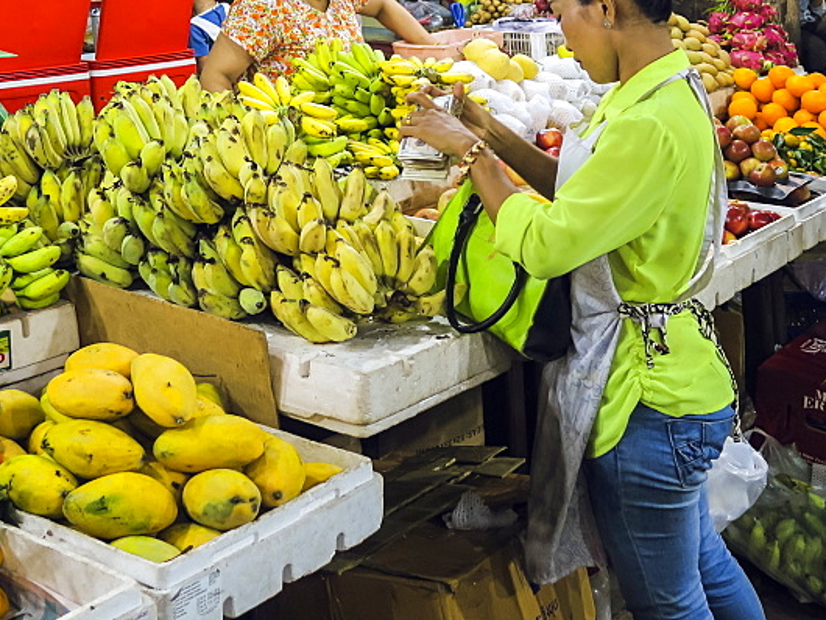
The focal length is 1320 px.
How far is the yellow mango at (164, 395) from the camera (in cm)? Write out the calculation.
Endpoints: (165, 356), (165, 428)
Real size ≈ 12.3 cm
Size in the image = 428 − 356 = 72 px
Depth = focal length × real size / size in the image = 1320 × 12.3 / 72 = 225.5 cm
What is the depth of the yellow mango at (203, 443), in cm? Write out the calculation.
Endpoints: (152, 448), (268, 438)
Real size ≈ 19.5 cm
Size in the image = √((268 − 152)² + (448 − 438)²) = 116 px
Depth = focal length × real size / size in the image = 1320 × 19.5 / 116 = 221.9 cm
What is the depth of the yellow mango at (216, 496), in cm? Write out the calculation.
Endpoints: (181, 500), (261, 500)
Real size ≈ 13.0 cm
Size in the image = 261 − 181 = 80 px
Depth = focal length × real size / size in the image = 1320 × 13.0 / 80 = 214.5 cm
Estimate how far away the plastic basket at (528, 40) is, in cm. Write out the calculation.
Endpoints: (500, 37), (564, 39)
Real size ≈ 27.6 cm
Size in the image = √((564 − 500)² + (39 − 37)²) = 64 px
Depth = focal length × real size / size in the image = 1320 × 27.6 / 64 = 569.2 cm
